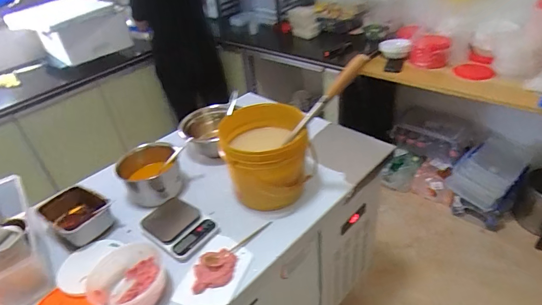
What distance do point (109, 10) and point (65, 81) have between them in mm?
454

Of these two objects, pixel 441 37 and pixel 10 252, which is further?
pixel 441 37

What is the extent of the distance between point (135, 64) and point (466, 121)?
182.9 centimetres

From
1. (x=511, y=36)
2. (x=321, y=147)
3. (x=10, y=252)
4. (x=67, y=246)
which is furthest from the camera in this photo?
(x=511, y=36)

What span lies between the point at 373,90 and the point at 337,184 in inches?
37.33

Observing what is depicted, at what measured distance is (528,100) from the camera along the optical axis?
4.400ft

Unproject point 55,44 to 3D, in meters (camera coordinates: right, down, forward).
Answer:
(-1.110, -0.556, 1.810)

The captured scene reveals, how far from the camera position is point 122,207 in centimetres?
97.2

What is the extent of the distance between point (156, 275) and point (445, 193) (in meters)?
1.552

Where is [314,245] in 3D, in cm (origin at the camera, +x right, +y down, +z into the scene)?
(12.1, 25.6, 97.1)

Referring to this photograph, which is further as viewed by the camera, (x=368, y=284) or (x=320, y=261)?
(x=368, y=284)

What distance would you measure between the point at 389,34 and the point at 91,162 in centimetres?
172.0

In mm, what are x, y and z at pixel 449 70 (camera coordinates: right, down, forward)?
(803, -368, 1577)

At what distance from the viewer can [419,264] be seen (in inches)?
64.74

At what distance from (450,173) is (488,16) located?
2.441 ft

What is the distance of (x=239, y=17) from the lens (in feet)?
7.815

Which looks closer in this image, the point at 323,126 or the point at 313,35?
the point at 323,126

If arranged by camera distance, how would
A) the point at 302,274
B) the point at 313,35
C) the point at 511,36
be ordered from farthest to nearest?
1. the point at 313,35
2. the point at 511,36
3. the point at 302,274

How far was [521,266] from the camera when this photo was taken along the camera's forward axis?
1.583m

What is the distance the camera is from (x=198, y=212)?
0.923m

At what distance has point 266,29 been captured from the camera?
83.01 inches

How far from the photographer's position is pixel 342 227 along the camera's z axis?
1083mm

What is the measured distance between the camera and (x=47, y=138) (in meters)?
1.828
